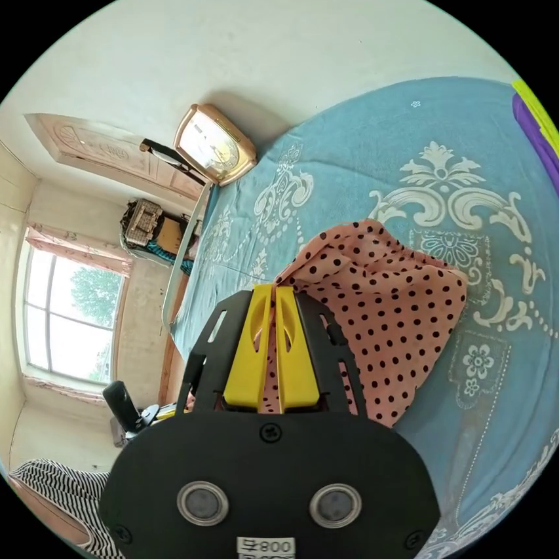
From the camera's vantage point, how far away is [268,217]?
0.595 metres

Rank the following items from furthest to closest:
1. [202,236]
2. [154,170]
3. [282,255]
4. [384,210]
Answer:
1. [154,170]
2. [202,236]
3. [282,255]
4. [384,210]

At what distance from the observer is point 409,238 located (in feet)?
0.837

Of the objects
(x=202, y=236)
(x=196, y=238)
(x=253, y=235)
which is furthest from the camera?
(x=196, y=238)

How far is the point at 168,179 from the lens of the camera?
5.483 ft

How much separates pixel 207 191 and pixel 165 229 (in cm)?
184.0

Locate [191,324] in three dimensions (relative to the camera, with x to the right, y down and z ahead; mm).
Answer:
(-455, 230, 863)

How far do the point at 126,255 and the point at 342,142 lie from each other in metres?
3.703

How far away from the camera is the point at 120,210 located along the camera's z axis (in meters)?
2.444

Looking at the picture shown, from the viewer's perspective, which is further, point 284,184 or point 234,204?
point 234,204

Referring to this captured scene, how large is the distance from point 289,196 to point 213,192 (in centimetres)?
80.3

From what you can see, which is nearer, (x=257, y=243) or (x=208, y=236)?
(x=257, y=243)

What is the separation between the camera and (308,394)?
60 millimetres

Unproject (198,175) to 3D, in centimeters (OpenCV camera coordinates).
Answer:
(-66.1, -86.7, 130.0)

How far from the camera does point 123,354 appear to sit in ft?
9.040

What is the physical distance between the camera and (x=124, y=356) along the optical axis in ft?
9.063

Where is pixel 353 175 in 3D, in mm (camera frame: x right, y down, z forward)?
(171, -241, 369)

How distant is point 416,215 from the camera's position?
25.1 centimetres

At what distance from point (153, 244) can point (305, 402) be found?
119.06 inches

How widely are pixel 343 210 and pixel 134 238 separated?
278.2 cm

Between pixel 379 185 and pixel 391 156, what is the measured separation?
3.22 inches

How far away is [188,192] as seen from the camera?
6.395 feet

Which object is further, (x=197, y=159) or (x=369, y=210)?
(x=197, y=159)
